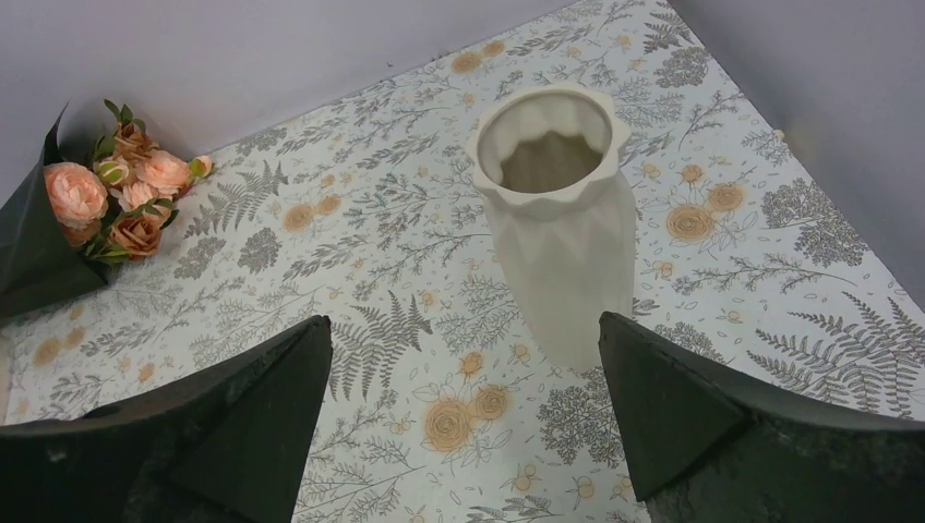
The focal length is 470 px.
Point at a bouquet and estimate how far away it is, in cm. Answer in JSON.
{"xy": [87, 211], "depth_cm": 54.3}
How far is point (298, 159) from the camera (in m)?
0.615
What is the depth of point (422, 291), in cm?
46.9
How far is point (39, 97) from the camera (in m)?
0.575
